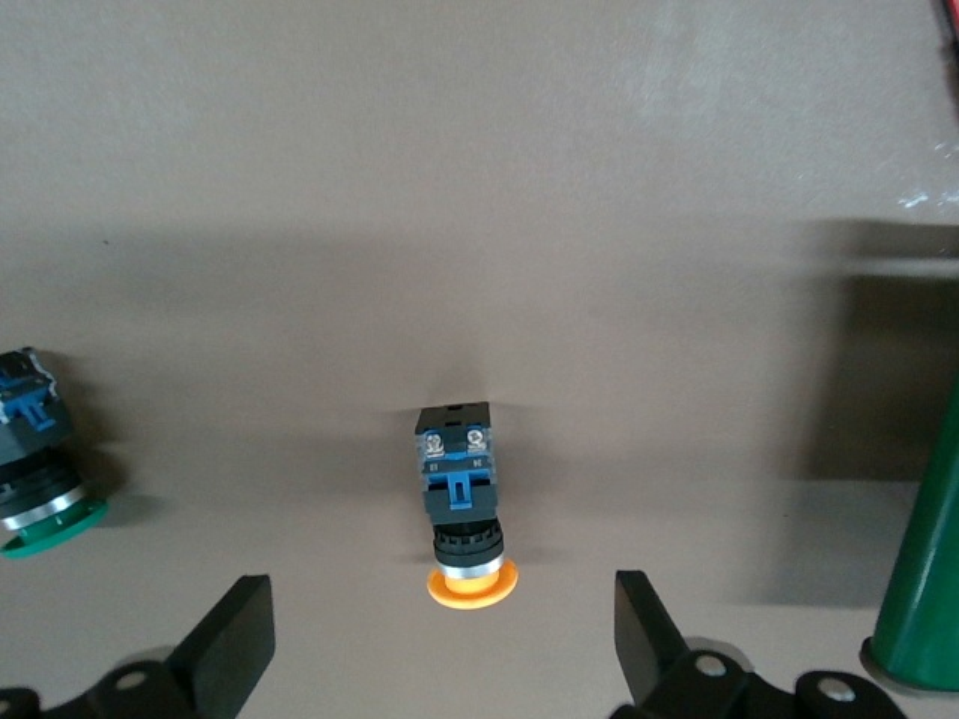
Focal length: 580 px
### The dark-green conveyor belt at pixel [917, 599] would vanish from the frame earliest under a pan in which direction, right or left?
left

### Taking min over x of the image's centre point and the dark-green conveyor belt at pixel [917, 599], which would be picked, the centre or the object?
the centre

